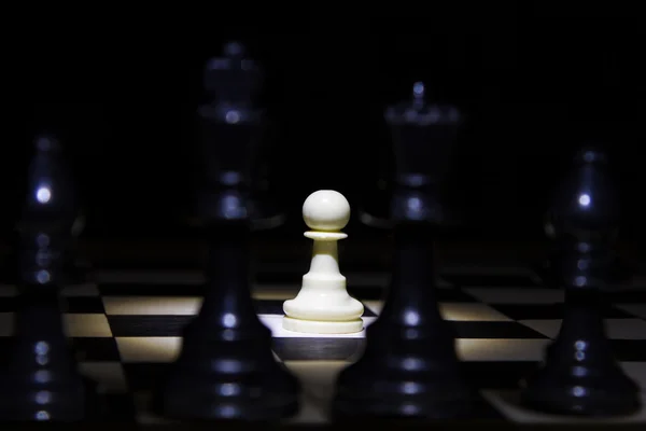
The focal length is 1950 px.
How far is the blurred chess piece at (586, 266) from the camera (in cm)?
49.5
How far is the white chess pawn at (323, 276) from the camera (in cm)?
59.7
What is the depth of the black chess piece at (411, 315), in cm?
48.9
